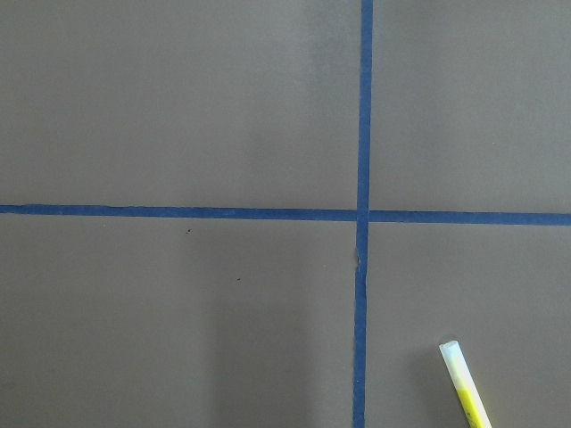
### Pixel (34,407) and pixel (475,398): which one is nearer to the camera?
Pixel (475,398)

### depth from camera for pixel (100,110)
About 40.2 centimetres

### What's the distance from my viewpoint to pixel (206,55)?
About 39.2 centimetres

